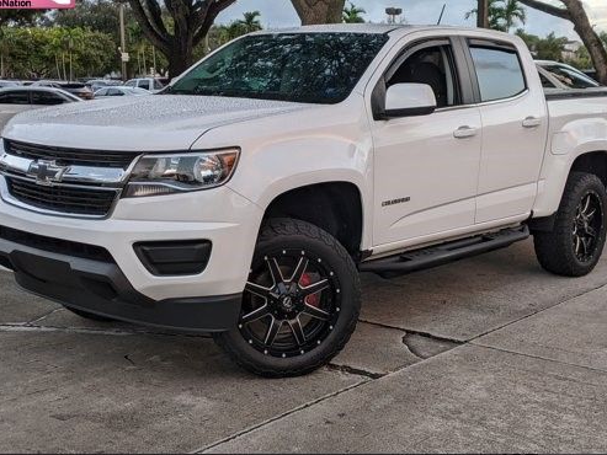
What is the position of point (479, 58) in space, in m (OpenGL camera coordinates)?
(1.25, 1.20, -5.96)

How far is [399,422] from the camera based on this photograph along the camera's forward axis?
3.99 meters

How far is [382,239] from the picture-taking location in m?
5.04

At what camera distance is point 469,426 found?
12.9 ft

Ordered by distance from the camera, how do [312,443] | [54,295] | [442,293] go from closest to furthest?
[312,443]
[54,295]
[442,293]

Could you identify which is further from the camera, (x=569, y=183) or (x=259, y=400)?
(x=569, y=183)

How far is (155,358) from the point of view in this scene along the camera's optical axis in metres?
4.96

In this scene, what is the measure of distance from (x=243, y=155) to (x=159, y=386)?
1336 millimetres

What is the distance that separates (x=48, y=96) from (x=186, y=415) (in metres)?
16.3

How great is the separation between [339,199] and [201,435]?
1.65 metres

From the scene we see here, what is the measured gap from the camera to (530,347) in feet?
16.7

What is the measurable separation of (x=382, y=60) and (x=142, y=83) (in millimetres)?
33545

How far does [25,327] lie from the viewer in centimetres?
559

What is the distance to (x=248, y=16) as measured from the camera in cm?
5914

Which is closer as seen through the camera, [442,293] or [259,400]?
[259,400]

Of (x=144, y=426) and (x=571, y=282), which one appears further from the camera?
(x=571, y=282)

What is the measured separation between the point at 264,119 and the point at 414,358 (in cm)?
168

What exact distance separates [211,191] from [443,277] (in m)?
3.33

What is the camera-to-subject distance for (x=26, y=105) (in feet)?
62.2

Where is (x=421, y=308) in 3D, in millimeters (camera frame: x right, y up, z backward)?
(843, -575, -6025)

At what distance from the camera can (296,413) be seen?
4.11 m

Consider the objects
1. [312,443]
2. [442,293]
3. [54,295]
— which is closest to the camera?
[312,443]

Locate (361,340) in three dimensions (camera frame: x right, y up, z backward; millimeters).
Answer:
(363, -706, -5301)
